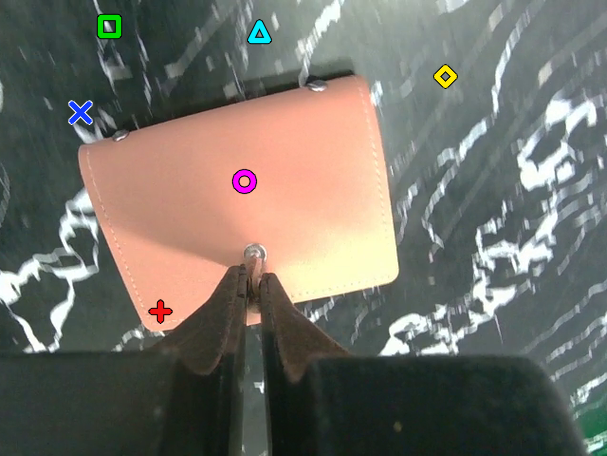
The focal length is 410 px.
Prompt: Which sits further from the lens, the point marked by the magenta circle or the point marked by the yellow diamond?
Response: the point marked by the yellow diamond

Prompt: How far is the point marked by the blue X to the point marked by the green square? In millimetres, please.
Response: 33 mm

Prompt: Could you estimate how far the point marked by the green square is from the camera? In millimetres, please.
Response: 128 mm

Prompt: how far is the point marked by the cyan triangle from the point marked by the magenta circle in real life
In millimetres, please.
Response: 51 mm

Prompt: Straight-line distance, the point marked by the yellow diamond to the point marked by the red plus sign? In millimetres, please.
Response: 142 mm

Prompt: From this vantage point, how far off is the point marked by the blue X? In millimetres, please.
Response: 142 mm

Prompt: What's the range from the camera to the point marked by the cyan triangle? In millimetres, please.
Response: 138 mm

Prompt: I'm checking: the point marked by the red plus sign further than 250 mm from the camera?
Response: no

